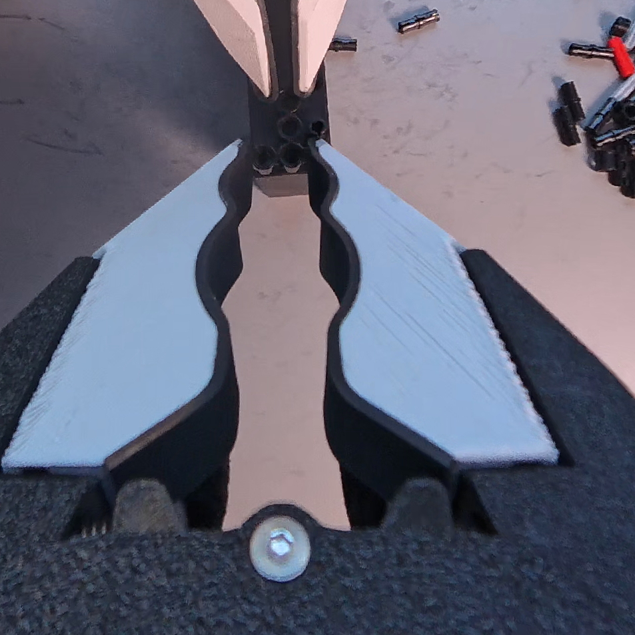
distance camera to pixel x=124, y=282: 88 mm
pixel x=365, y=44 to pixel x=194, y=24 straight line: 73 mm
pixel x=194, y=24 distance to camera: 202 mm
